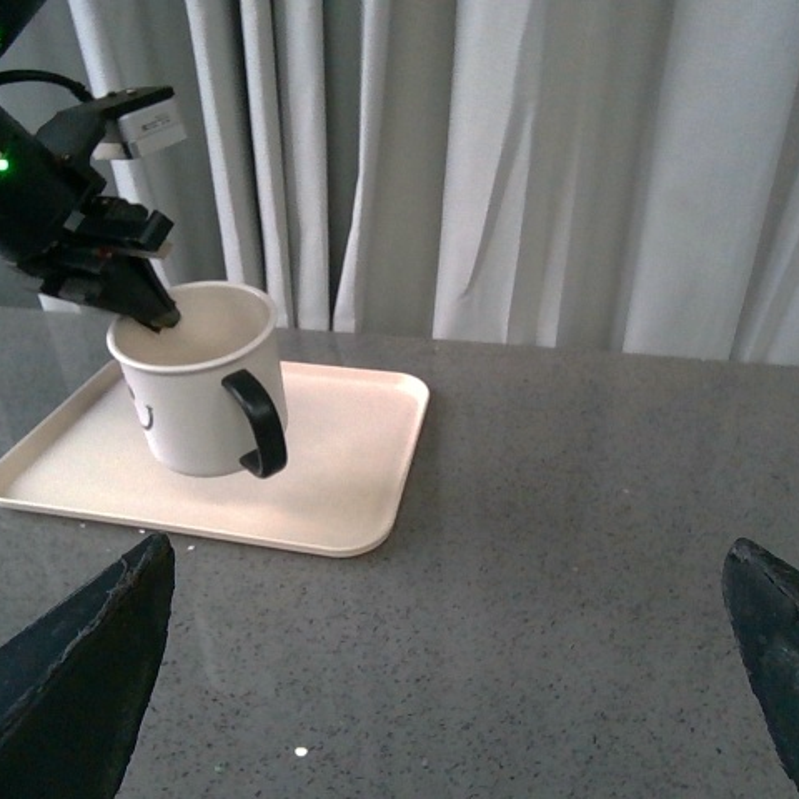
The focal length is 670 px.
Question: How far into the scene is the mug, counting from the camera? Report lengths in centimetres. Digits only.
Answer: 36.9

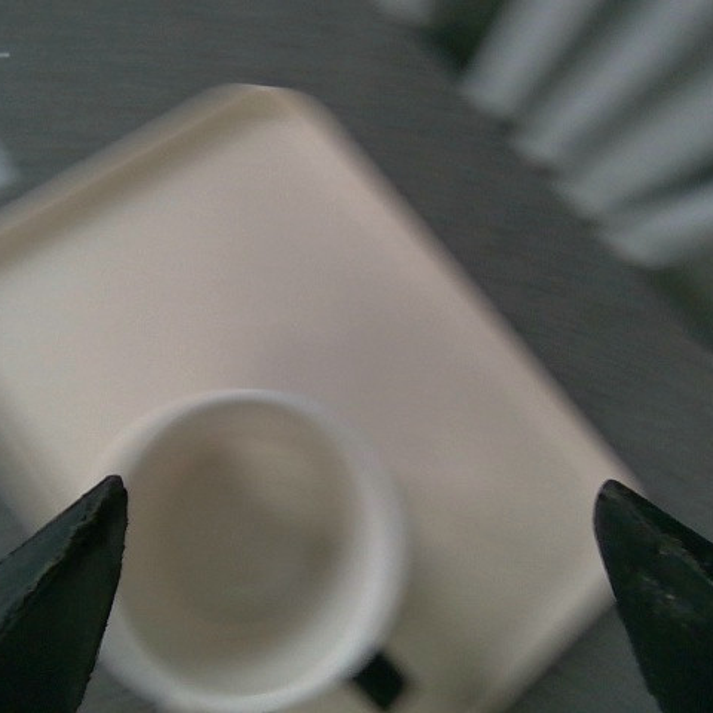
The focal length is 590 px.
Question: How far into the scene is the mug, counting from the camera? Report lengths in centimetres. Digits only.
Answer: 26.1

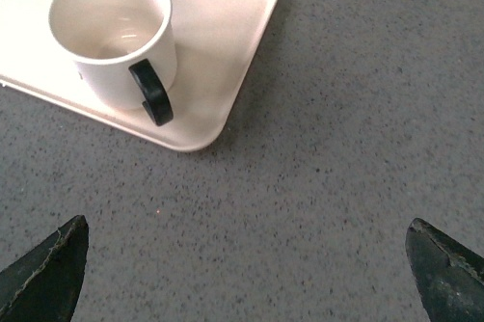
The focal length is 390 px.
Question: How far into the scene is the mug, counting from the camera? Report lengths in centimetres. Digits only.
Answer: 34.1

